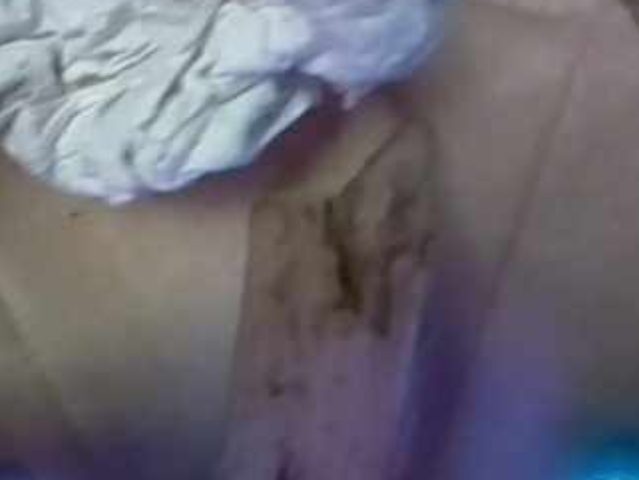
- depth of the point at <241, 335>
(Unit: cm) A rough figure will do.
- 8 cm
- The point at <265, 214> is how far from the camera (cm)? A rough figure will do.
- 8 cm
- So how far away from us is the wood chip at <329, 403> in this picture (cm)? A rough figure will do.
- 7 cm
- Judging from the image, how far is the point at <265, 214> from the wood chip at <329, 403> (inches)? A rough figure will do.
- 1 in
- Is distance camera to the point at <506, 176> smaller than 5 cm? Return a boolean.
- False
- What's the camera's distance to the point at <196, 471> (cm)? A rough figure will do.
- 9 cm
